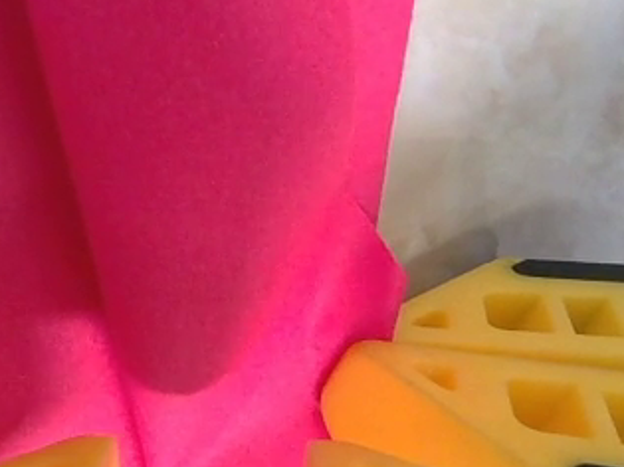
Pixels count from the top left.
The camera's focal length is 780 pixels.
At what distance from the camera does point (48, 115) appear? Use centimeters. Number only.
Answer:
8.3
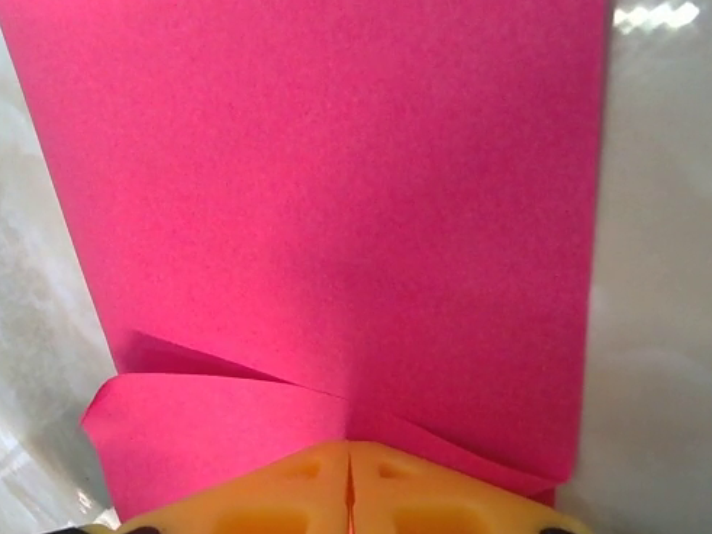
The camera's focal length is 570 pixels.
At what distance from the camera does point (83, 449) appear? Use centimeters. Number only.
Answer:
16.9
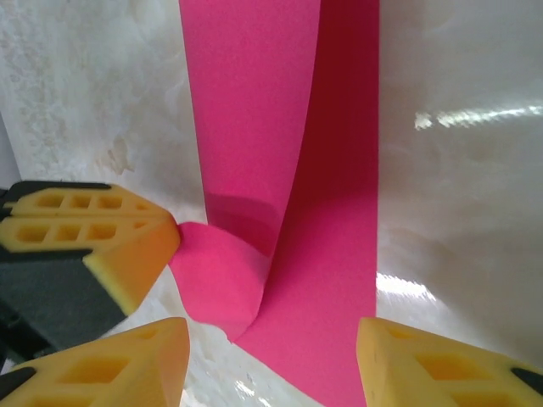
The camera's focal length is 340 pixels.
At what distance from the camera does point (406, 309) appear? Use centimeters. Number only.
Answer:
10.6
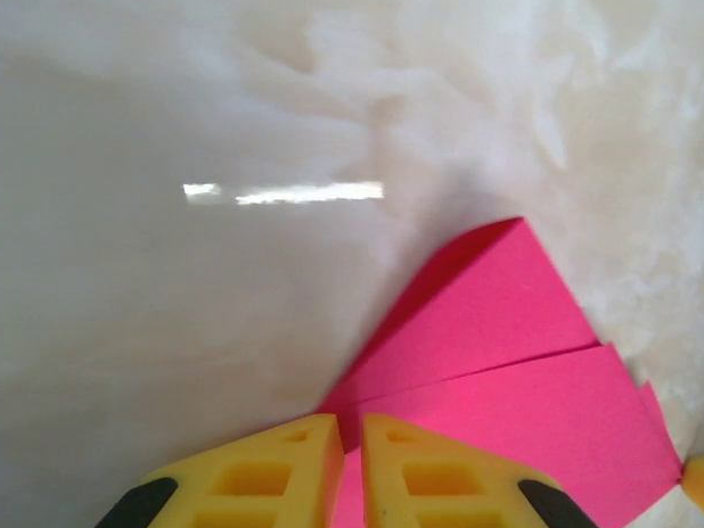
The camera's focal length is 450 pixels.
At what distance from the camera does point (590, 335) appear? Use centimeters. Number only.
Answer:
12.5
